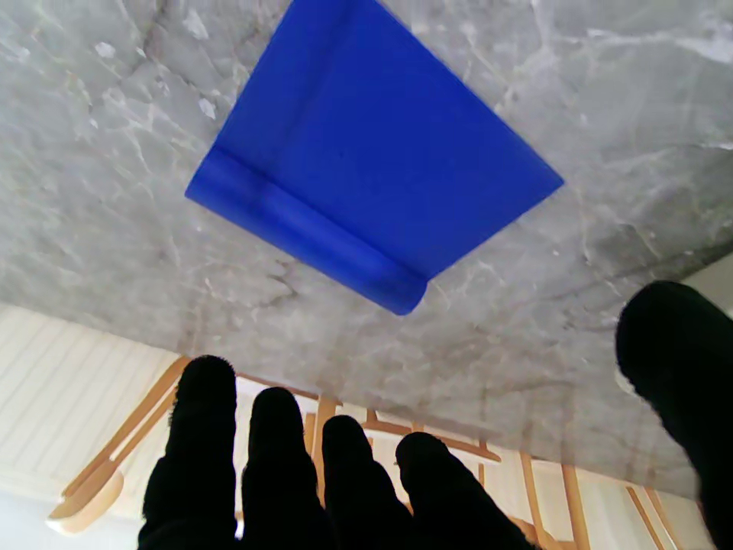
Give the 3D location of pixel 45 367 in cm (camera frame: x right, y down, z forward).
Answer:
(-24.8, 7.1, 33.7)

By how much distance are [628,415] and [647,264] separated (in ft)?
0.62

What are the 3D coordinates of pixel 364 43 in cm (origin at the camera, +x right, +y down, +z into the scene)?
(0.0, -7.2, 13.0)

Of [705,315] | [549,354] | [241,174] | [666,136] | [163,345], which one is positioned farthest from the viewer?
[163,345]

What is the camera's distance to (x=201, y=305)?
0.973 ft

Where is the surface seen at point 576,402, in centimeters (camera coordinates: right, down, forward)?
(16.3, 9.9, 31.1)

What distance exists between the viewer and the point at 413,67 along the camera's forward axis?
0.436 feet

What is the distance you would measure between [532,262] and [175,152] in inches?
6.66

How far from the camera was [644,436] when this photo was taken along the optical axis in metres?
0.34

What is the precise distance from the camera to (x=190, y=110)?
0.546 ft

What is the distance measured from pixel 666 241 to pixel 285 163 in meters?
0.16

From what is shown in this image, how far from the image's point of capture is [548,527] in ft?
1.25

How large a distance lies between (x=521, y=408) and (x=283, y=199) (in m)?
0.27

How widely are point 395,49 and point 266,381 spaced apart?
332mm

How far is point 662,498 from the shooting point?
45.4cm

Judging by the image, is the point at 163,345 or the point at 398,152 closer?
the point at 398,152

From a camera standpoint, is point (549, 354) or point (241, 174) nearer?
point (241, 174)

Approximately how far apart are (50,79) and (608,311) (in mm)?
273

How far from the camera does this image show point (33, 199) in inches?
9.23

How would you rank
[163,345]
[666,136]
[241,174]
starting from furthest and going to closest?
[163,345] > [241,174] > [666,136]

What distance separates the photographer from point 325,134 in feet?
0.51

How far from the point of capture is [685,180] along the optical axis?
0.475ft

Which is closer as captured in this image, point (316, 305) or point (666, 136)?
point (666, 136)
